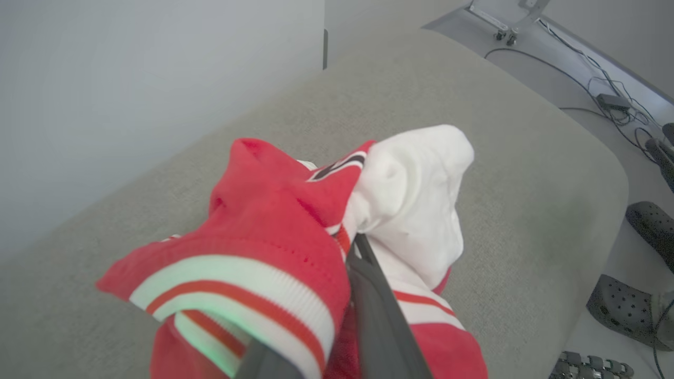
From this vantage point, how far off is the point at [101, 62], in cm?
32.6
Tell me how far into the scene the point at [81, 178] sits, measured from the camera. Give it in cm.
40.9
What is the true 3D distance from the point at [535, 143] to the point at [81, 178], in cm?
74.2
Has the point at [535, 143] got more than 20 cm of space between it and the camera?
Yep.
